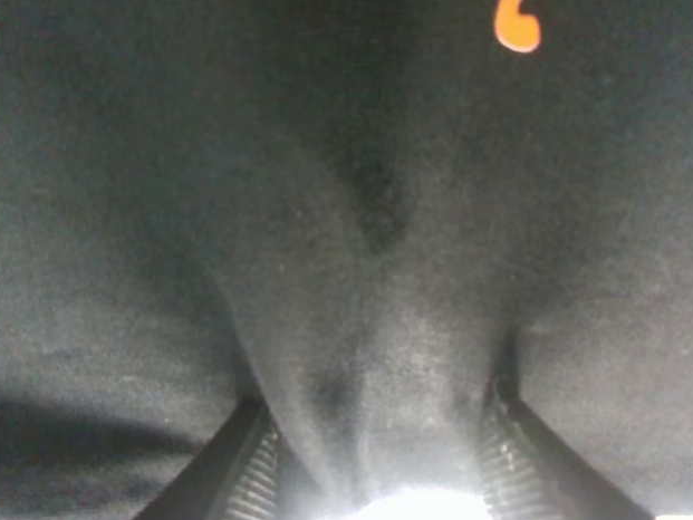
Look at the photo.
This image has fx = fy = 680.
Question: Is the gap between the camera and the cloth at [365, 324] smaller than 60 millimeters? Write 1 for yes and 0 for no.
Answer: 0

Question: I'd like the distance from the camera to point [450, 286].
Answer: The camera is 96 millimeters from point [450, 286].

Question: distance point [450, 286] and the cloth at [365, 324]
Answer: My estimate is 14 millimeters.

Question: Judging from the image, how far is point [250, 145] from point [37, 248]?
Answer: Somewhere around 32 millimeters.

